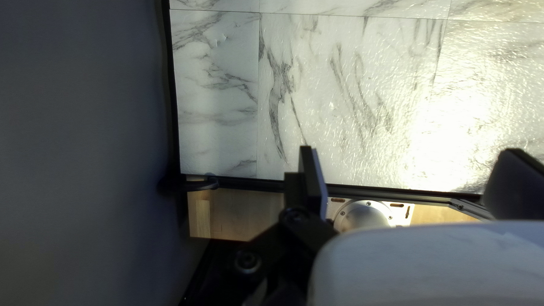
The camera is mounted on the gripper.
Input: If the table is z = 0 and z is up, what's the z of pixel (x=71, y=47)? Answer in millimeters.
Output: It's 208 millimetres up.
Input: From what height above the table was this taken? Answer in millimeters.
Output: The camera is at 566 millimetres.
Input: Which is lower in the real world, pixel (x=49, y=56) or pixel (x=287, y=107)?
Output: It's pixel (x=287, y=107).
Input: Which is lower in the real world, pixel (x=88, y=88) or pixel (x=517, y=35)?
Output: It's pixel (x=517, y=35).
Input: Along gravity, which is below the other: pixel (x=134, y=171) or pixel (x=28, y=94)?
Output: Pixel (x=134, y=171) is lower.
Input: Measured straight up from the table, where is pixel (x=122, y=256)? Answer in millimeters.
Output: Its height is 178 millimetres.
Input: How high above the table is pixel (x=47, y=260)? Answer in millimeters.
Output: Its height is 303 millimetres.
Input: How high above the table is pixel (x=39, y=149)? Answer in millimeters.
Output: Its height is 278 millimetres.
